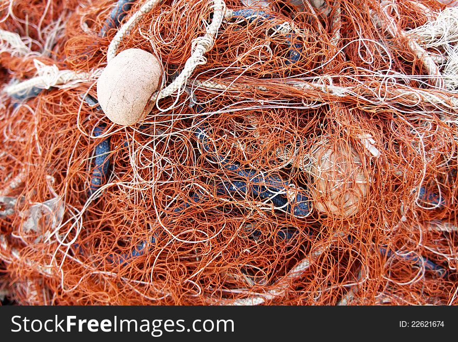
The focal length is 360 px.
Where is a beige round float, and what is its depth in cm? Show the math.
Position in the image: (337, 179)
Endpoints: (330, 140), (343, 216)
Span in the image = √((343 − 330)² + (216 − 140)²) = 77 px
Actual span ≈ 9.5 cm
Depth = focal length × actual span ÷ span in the image = 360 × 9.5 ÷ 77 = 44.4 cm
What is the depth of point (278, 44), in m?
0.45
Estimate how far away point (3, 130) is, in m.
0.56
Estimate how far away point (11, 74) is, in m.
0.57
